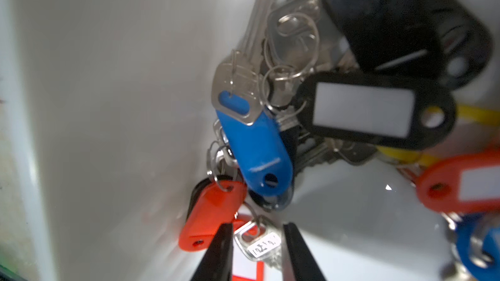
Right now, the silver key at pixel (262,244) is 2 cm from the gripper tips.
From the fingertips, the nearer of the blue tag at pixel (253,153) and the black tag at pixel (364,113) is the blue tag.
I need to move sideways to line up with the red tag at pixel (211,215), and the move is 2 cm left.
